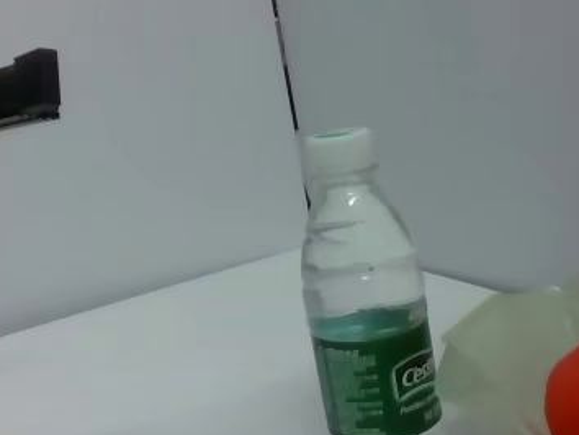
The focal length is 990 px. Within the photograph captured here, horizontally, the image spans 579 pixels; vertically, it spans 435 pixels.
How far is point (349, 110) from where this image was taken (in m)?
0.896

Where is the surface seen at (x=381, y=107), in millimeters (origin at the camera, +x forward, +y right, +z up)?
(848, 79, 95)

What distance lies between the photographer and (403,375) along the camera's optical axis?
18.65 inches

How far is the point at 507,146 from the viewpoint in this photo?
2.368 ft

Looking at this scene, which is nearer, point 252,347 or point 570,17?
point 570,17

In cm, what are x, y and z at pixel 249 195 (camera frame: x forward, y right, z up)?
(97.5, -3.9, 2.2)

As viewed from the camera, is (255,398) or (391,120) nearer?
(255,398)

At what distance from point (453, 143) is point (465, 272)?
110 millimetres

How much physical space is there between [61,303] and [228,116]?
9.21 inches

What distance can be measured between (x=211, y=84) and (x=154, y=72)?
0.188 ft

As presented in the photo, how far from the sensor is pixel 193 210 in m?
0.953

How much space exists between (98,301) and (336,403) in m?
0.483

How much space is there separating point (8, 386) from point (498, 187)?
0.394 meters

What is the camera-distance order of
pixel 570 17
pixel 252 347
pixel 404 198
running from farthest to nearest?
pixel 404 198, pixel 252 347, pixel 570 17

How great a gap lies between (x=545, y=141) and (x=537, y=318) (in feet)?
0.545

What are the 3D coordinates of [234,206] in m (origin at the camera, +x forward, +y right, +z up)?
(0.970, -0.054, 0.010)

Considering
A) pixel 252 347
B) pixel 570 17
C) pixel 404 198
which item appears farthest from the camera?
pixel 404 198

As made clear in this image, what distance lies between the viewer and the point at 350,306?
0.470 meters

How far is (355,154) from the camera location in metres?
0.465

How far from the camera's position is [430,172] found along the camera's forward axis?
2.666ft

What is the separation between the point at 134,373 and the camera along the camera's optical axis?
0.727 metres

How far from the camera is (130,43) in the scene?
899 millimetres

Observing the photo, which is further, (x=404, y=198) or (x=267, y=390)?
(x=404, y=198)
